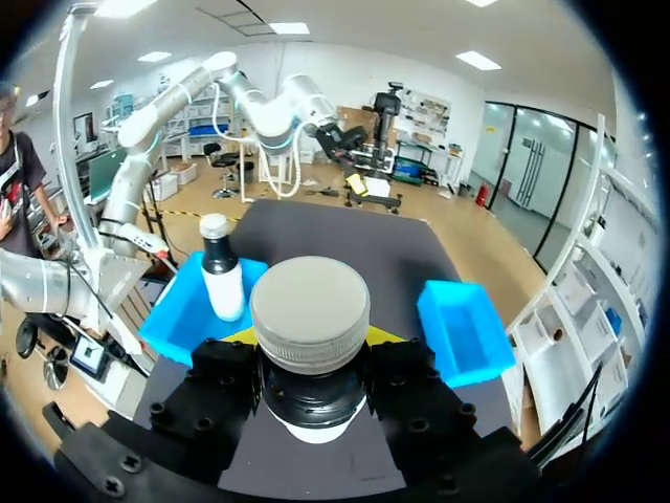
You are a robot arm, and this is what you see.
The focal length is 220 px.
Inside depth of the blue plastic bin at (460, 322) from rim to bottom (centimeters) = 6.6
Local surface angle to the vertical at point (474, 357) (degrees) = 88
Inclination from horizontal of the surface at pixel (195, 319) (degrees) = 1
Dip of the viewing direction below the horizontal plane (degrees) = 36
